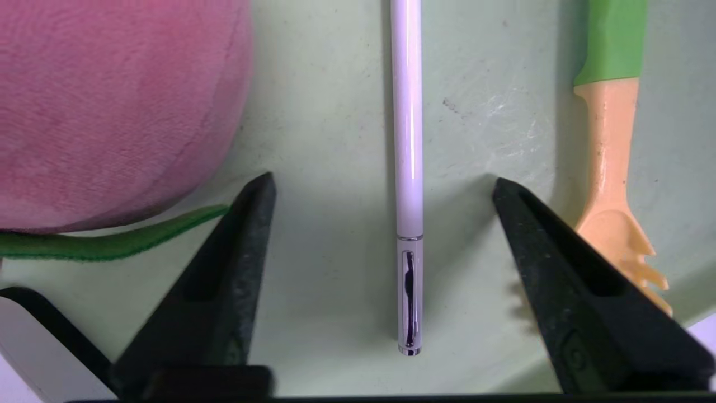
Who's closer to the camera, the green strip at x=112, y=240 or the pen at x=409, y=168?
I'd say the green strip.
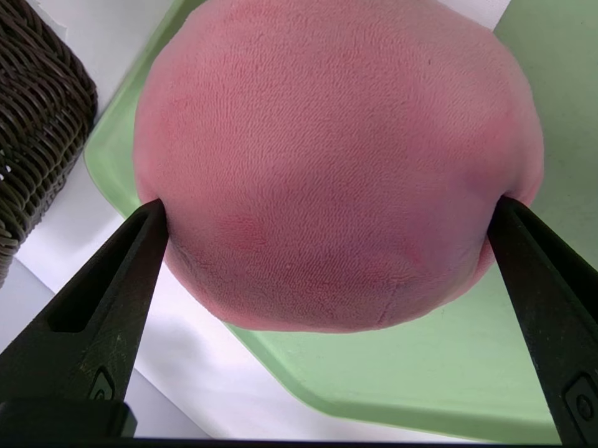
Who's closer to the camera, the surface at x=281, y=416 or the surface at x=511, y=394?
I'd say the surface at x=511, y=394.
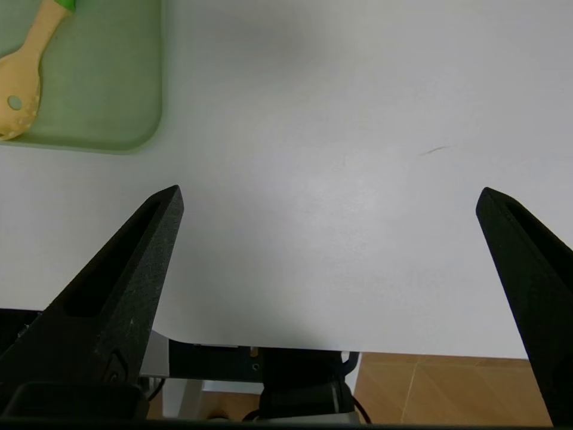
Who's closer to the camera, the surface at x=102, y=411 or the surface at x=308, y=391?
I'd say the surface at x=102, y=411.
